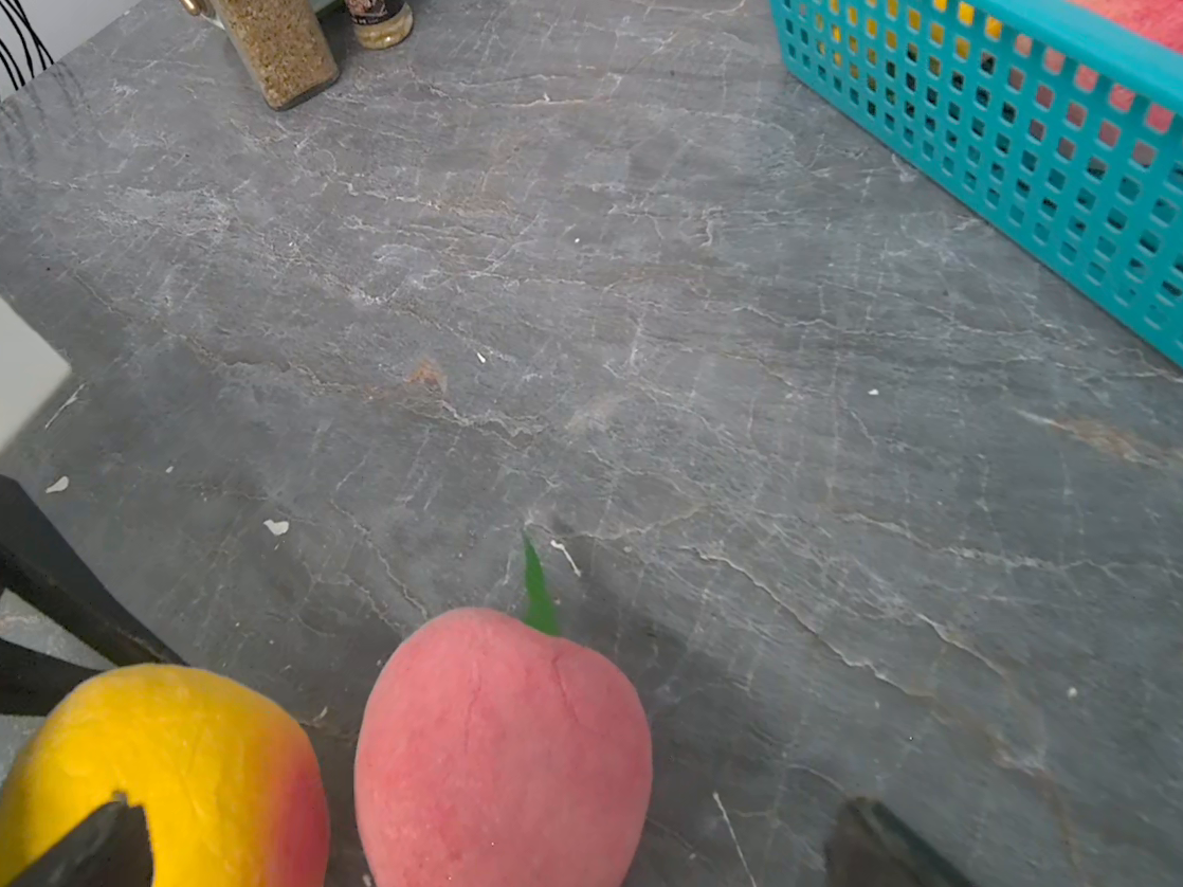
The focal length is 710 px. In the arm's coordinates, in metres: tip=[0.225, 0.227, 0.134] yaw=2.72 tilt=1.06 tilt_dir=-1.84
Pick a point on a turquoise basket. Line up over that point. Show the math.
Turquoise basket: pixel (1035, 19)
Going straight down, the gripper lands at: (575, 792)
Error right in the image: about 0.140 m
Error up in the image: about 0.168 m
Image right, in the arm's axes = (cos(yaw), sin(yaw)) = (cos(2.72), sin(2.72)) = (-0.912, 0.409)
Image up, in the arm's axes = (-sin(yaw), cos(yaw)) = (-0.409, -0.912)
Move = error right * image right + error up * image up = 0.140 * (-0.912, 0.409) + 0.168 * (-0.409, -0.912) = (-0.196, -0.096) m
New position = tip + move = (0.225, 0.227) + (-0.196, -0.096) = (0.029, 0.131) m
Length of the move = sqrt((-0.196)^2 + (-0.096)^2) = 0.218 m
Lined up to begin with (within 0.02 m)? 0.218 >= 0.02, so no
